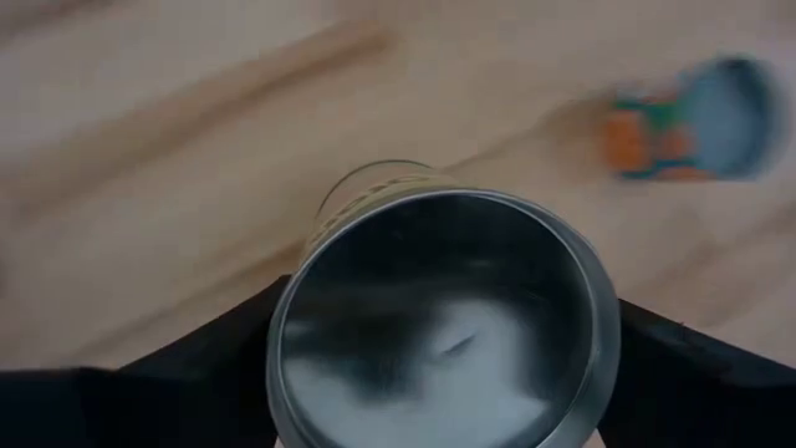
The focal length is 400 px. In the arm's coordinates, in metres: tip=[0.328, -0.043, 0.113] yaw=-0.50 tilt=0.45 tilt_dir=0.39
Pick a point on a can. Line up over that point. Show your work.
Can: at (443, 334)
Going straight down, the gripper lands at: (437, 297)
Offset right in the picture ≈ -0.005 m
Offset up in the picture ≈ -0.005 m
Picture right, in the arm's axes = (cos(yaw), sin(yaw)) = (cos(-0.50), sin(-0.50)) = (0.878, -0.479)
Picture up, in the arm's axes = (-sin(yaw), cos(yaw)) = (0.479, 0.878)
Move = offset right × picture right + offset up × picture up = -0.005 × (0.878, -0.479) + (-0.005) × (0.479, 0.878) = (-0.007, -0.002) m
New position = tip + move = (0.328, -0.043) + (-0.007, -0.002) = (0.321, -0.045) m
Length of the move = √((-0.007)² + (-0.002)²) = 0.007 m
Lined up already (within 0.02 m)? 0.007 < 0.02, so yes
